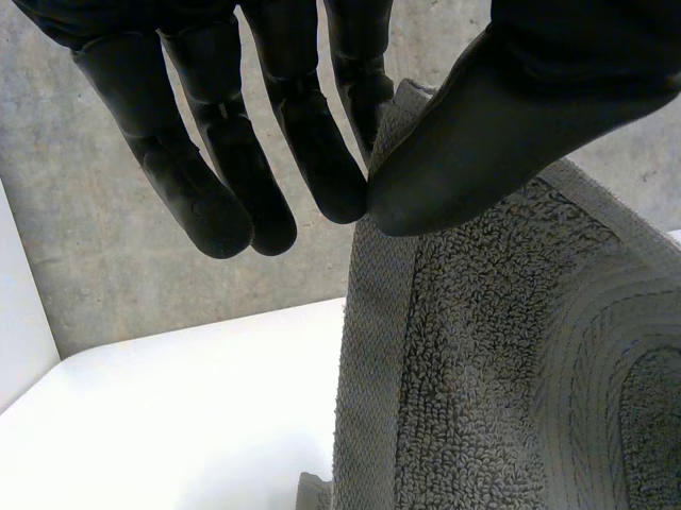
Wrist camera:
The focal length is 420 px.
Prompt: Camera-to-point at (69, 321) range? [millimeters]
Response: 595 mm

Prompt: What's the camera depth reading for the point at (78, 409)? [millimeters]
Response: 442 mm

Prompt: The point at (206, 493) or the point at (326, 230): which one is farther away from the camera?
Response: The point at (326, 230)

Prompt: In terms of distance to the camera, which is greater: the point at (329, 393) or the point at (81, 139)?
Response: The point at (81, 139)

Prompt: Report the depth value at the point at (297, 242). [millimeters]
Response: 633 mm

Prompt: how far apart the point at (78, 409) and the point at (326, 230)
[millimeters]
Response: 383 mm

